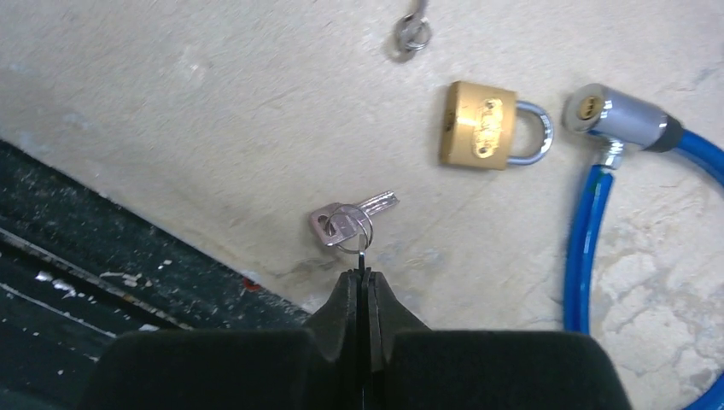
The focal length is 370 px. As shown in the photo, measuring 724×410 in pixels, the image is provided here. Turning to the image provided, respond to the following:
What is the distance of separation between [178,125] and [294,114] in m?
0.045

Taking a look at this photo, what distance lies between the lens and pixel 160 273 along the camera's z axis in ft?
0.534

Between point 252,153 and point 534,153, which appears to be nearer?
point 252,153

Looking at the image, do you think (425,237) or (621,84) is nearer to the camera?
(425,237)

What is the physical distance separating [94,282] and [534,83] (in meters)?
0.222

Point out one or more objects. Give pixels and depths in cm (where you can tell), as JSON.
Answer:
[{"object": "loose ring", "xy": [411, 32]}, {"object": "tiny silvery key", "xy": [350, 219], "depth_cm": 16.2}, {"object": "blue cable lock", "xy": [610, 120]}, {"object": "brass padlock", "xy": [479, 125], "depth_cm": 16.5}]

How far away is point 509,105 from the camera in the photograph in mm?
168

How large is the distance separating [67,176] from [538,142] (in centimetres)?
21.3

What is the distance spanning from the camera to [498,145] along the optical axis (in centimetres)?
16.9

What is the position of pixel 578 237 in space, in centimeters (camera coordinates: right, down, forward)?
(11.3, 1.4, 19.8)

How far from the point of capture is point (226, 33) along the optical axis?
0.141 m

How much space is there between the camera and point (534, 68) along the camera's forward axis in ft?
0.599

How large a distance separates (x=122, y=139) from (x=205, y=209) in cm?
3.9

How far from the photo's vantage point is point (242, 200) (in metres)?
0.152

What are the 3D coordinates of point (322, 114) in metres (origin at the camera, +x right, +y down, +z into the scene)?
(-0.020, -0.040, 0.156)

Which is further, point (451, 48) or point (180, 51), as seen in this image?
point (451, 48)

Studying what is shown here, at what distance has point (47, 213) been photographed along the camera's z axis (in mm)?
147

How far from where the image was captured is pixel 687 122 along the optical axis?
220mm
